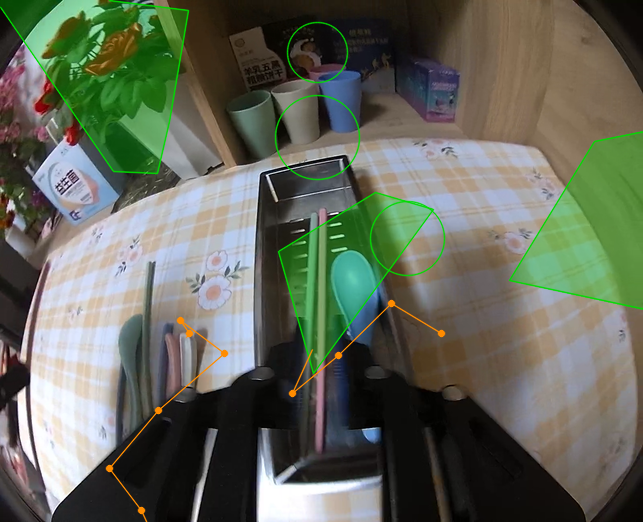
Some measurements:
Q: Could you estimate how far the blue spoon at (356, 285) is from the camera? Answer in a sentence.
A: The depth of the blue spoon at (356, 285) is 184 mm.
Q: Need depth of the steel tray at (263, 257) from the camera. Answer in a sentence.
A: From the viewpoint of this photo, the steel tray at (263, 257) is 196 mm away.
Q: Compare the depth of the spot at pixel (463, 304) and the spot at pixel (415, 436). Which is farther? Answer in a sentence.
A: Of the spot at pixel (463, 304) and the spot at pixel (415, 436), the one sitting further away is the spot at pixel (463, 304).
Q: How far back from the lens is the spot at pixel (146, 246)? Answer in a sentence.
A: From where the picture was taken, the spot at pixel (146, 246) is about 290 mm away.
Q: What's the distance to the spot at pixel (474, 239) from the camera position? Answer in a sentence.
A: The photo places the spot at pixel (474, 239) at a depth of 213 mm.
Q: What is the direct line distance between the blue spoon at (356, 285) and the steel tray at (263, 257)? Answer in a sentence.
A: The blue spoon at (356, 285) and the steel tray at (263, 257) are 76 mm apart.
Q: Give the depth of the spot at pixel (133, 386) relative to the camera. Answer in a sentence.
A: The distance from the camera to the spot at pixel (133, 386) is 178 mm.
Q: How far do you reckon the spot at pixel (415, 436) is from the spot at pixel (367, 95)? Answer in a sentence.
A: Measured point to point, the spot at pixel (415, 436) and the spot at pixel (367, 95) are 620 mm apart.
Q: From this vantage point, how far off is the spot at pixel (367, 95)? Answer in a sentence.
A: The photo places the spot at pixel (367, 95) at a depth of 473 mm.
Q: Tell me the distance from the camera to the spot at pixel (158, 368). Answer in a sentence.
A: The distance from the camera to the spot at pixel (158, 368) comes out to 195 mm.
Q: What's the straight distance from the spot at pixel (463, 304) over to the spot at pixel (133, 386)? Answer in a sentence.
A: The actual distance between the spot at pixel (463, 304) and the spot at pixel (133, 386) is close to 322 mm.
